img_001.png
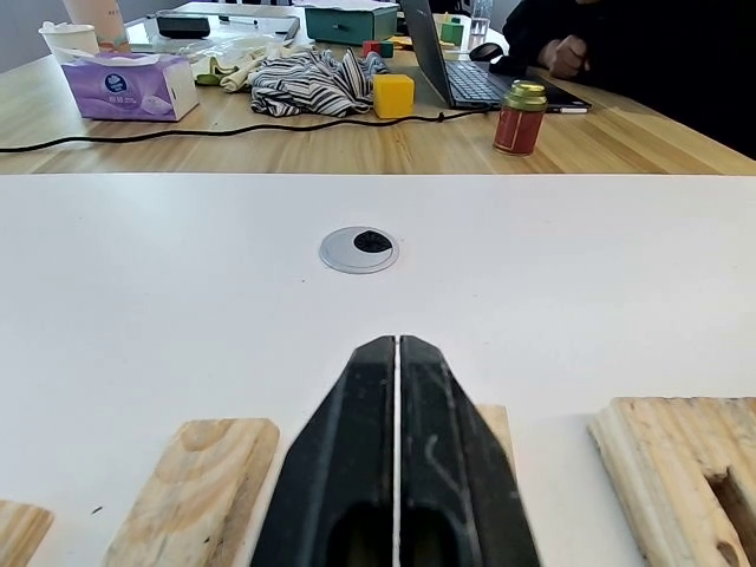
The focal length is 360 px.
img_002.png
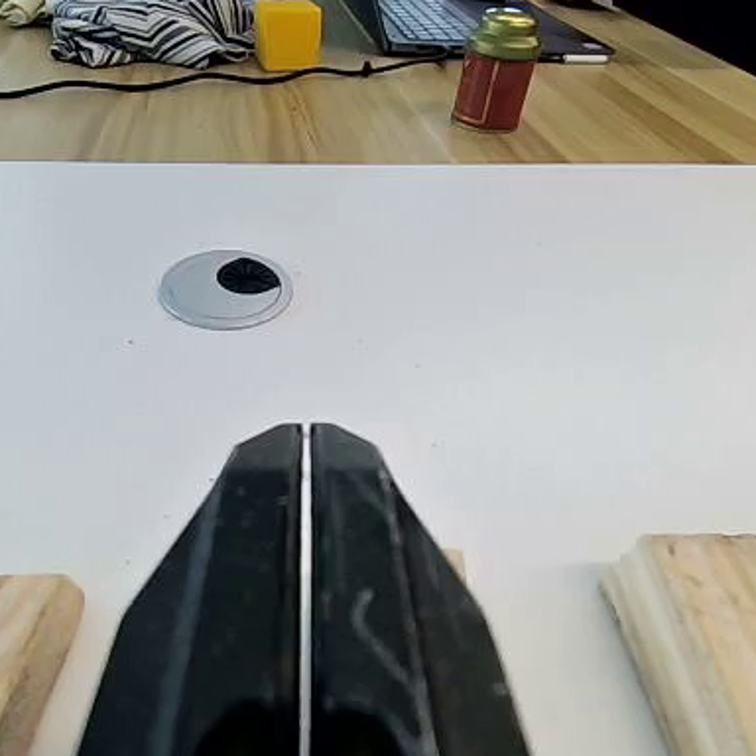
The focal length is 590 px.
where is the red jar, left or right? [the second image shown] Right
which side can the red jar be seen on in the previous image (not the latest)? Right
